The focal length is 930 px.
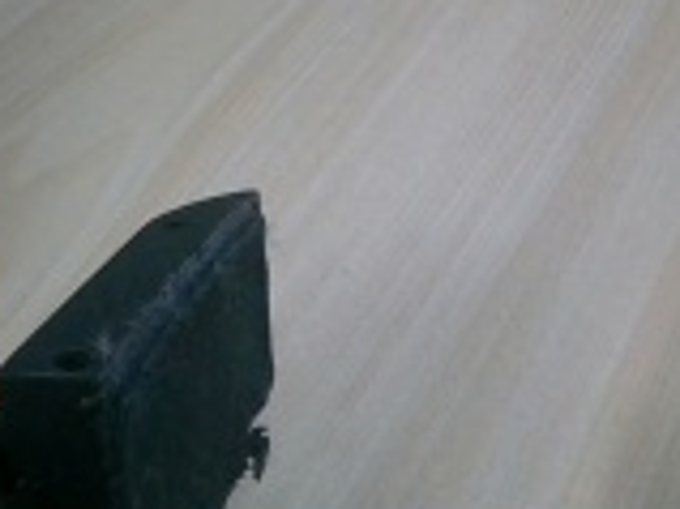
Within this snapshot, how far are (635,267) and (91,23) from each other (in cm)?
16.2

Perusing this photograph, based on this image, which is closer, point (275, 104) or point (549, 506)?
point (549, 506)

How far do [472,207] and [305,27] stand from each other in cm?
7.7

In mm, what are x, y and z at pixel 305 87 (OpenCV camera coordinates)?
(-8, -42, 237)

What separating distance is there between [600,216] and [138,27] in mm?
137

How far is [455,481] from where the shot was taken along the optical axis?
17.0 cm

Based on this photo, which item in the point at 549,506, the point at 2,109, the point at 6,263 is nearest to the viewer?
the point at 549,506

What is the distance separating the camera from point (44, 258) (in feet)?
0.71

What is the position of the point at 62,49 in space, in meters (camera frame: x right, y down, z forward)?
(-0.072, -0.055, 0.259)

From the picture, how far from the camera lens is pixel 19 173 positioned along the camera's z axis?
23.3cm

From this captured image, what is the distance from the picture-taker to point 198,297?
8.5cm

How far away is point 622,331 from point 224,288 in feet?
0.38

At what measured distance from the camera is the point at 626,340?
18.1 cm

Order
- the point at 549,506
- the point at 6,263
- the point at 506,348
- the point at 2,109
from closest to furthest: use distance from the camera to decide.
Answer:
1. the point at 549,506
2. the point at 506,348
3. the point at 6,263
4. the point at 2,109

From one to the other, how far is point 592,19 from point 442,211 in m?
0.08

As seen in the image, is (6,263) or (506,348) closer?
(506,348)

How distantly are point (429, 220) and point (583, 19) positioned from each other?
0.256 ft

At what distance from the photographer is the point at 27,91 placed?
0.821 ft

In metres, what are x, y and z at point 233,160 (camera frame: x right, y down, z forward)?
(-0.024, -0.022, 0.226)

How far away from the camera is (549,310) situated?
0.617 feet

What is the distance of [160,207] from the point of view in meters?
0.22

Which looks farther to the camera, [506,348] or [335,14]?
[335,14]

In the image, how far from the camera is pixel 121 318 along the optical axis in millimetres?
77
